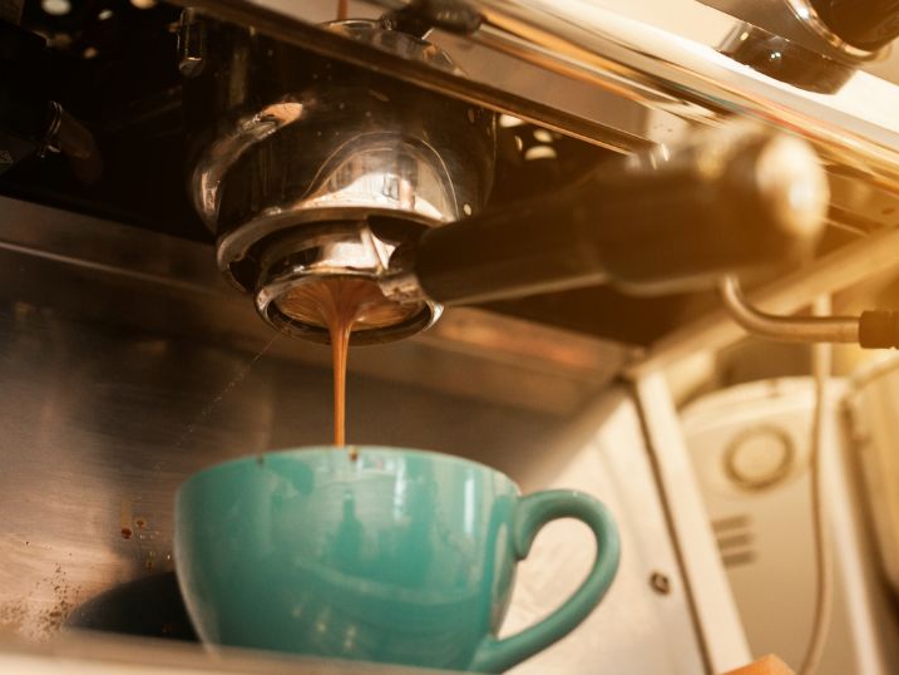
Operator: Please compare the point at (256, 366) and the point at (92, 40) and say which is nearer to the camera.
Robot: The point at (92, 40), by the look of it.
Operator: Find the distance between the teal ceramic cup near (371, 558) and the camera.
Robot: I'd estimate 42.1 cm.
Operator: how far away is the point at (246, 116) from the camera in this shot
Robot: I'd say 45.7 cm.
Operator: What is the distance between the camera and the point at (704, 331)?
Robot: It's roughly 62.4 cm from the lens.
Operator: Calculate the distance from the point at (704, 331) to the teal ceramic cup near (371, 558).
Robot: My estimate is 24.8 cm.
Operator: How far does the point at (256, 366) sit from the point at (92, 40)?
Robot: It's about 14.0 cm.
